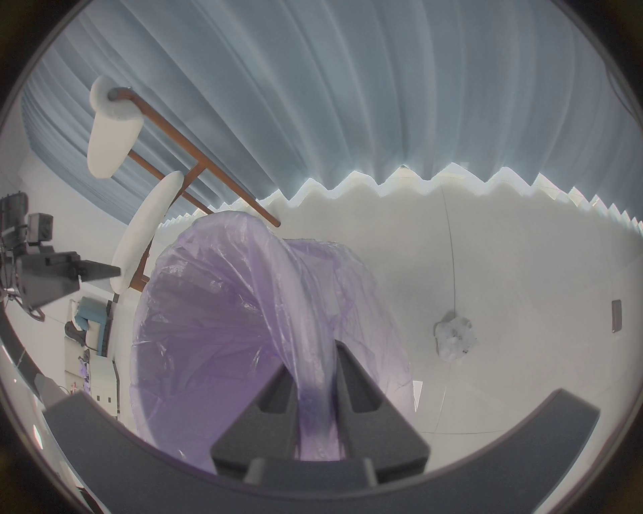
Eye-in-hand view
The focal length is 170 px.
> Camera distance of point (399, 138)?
47.4 centimeters
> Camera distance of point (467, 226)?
43.3 centimeters
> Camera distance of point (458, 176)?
50.3 centimeters
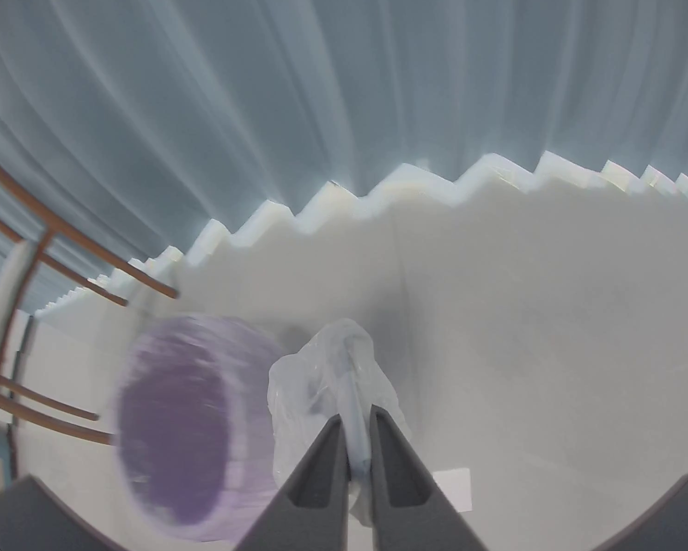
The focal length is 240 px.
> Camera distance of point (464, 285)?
40.1 centimeters
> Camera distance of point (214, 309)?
55.6 centimeters
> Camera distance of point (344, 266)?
49.9 centimeters
